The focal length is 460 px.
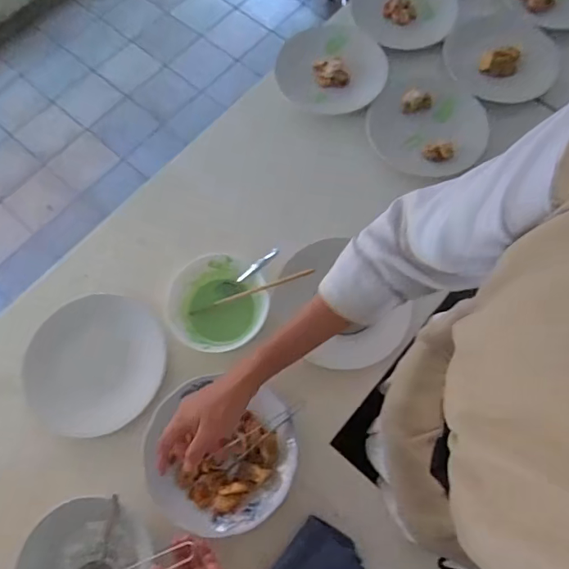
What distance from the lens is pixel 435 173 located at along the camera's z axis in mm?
763

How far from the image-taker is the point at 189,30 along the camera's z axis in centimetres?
191.5

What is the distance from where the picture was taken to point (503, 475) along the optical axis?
0.28 metres

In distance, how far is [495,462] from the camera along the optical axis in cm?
29.1

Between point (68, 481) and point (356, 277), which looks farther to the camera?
point (68, 481)

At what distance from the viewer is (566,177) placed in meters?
0.27

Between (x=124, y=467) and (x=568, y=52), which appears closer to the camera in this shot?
(x=124, y=467)

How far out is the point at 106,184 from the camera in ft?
5.68

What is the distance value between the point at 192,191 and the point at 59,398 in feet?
1.25

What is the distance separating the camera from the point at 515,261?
30.8cm

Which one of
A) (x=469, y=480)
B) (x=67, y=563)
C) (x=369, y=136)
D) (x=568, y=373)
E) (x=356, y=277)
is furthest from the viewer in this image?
(x=369, y=136)

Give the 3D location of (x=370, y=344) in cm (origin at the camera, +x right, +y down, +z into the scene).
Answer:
(12.1, 8.4, 64.7)

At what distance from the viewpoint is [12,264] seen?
5.244 ft

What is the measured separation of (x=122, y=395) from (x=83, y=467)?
11.1 centimetres

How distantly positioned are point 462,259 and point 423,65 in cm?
58.0

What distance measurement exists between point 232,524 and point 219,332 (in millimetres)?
258

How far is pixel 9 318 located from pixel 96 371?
0.16 meters

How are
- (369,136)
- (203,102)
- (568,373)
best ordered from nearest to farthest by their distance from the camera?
1. (568,373)
2. (369,136)
3. (203,102)

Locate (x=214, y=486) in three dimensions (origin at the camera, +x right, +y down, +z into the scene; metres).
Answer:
(-0.092, 0.265, 0.607)

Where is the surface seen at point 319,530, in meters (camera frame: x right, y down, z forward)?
(0.045, 0.312, 0.585)

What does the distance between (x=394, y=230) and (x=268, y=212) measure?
0.42 meters

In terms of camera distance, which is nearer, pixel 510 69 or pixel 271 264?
pixel 271 264

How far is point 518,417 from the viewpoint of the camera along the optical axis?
0.914 feet
